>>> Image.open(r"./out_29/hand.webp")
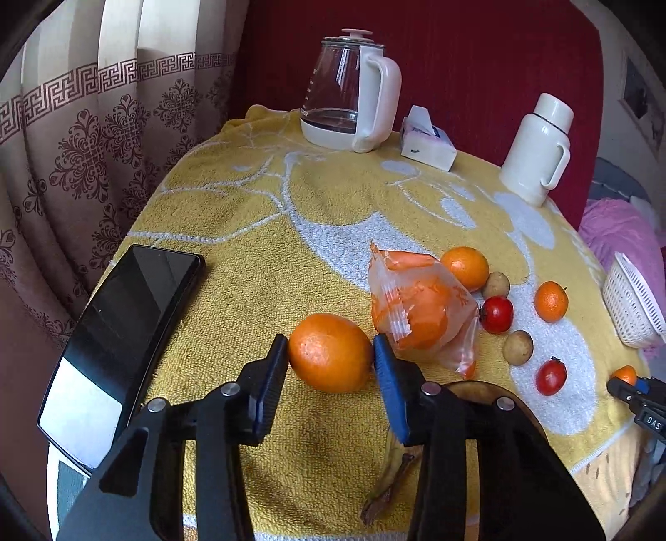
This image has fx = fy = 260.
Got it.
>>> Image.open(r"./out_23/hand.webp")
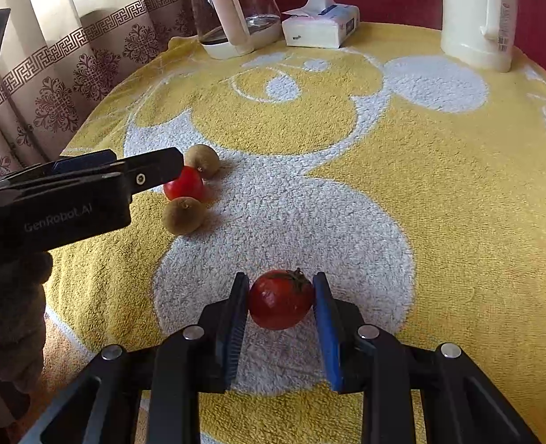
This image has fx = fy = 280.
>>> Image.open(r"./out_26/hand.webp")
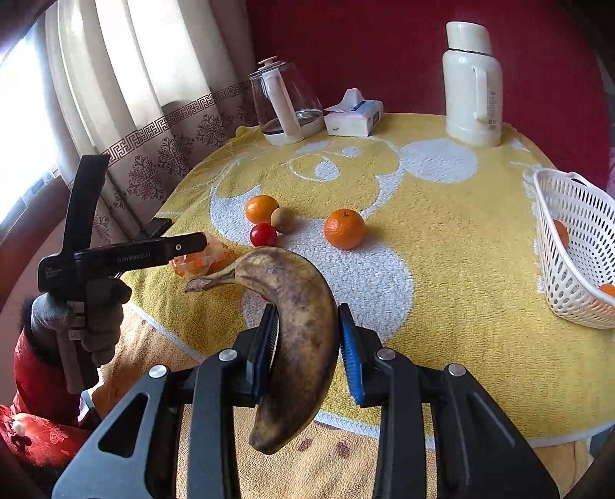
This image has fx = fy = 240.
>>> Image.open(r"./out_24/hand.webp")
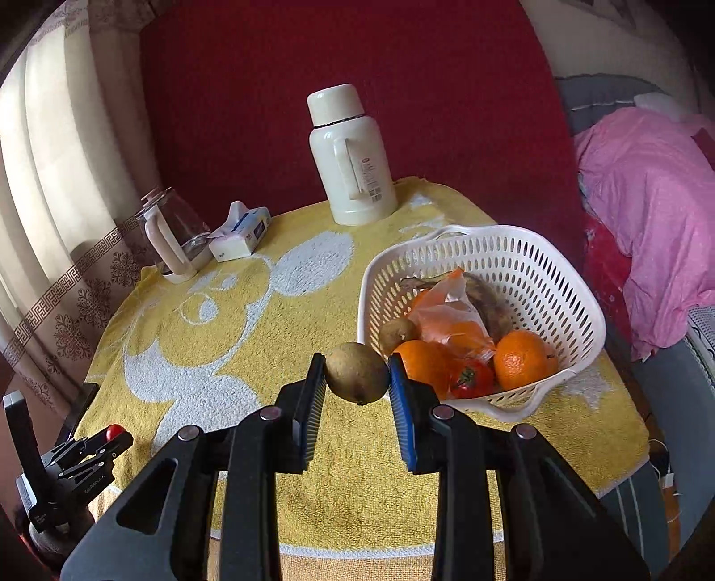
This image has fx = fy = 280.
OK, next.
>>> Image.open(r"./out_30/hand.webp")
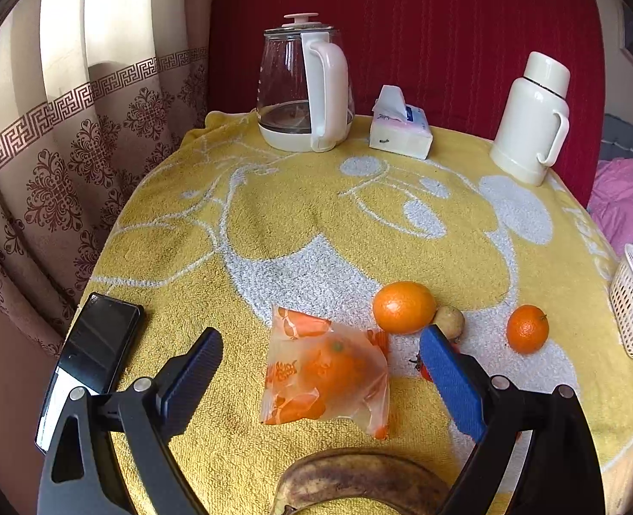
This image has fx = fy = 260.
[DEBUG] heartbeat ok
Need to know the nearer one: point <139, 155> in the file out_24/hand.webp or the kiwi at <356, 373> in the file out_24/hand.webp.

the kiwi at <356, 373> in the file out_24/hand.webp

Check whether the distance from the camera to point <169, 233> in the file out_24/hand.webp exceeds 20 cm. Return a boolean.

true

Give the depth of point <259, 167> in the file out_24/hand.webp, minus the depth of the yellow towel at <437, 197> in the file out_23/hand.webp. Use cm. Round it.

79 cm

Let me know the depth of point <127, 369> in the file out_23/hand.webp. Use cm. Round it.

roughly 6 cm

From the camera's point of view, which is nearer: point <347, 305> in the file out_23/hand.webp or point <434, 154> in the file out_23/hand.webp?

point <347, 305> in the file out_23/hand.webp

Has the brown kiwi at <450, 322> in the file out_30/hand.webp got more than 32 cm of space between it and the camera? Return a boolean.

false

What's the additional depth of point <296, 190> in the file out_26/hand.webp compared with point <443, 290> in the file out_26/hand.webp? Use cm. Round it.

roughly 16 cm

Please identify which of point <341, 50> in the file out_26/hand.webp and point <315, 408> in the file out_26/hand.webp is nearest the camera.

point <315, 408> in the file out_26/hand.webp

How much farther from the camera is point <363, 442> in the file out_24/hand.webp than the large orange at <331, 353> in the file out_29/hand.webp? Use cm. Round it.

8 cm

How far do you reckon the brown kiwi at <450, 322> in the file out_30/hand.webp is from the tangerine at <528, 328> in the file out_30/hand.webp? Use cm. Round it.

roughly 7 cm

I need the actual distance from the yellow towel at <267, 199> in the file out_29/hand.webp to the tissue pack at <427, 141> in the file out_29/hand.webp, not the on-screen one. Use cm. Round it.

roughly 29 cm

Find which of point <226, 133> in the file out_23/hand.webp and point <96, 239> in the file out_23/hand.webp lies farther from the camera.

point <226, 133> in the file out_23/hand.webp

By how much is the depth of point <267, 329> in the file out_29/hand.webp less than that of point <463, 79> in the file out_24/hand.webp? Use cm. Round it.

56 cm

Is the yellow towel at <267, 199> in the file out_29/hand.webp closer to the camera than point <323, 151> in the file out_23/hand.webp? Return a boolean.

false

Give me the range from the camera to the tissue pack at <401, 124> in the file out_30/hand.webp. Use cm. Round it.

roughly 33 cm

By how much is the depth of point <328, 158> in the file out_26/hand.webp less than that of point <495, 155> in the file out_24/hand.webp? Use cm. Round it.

45 cm

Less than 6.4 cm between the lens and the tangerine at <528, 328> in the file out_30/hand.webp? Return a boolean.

false

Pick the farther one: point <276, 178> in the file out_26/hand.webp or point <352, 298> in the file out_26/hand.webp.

point <276, 178> in the file out_26/hand.webp

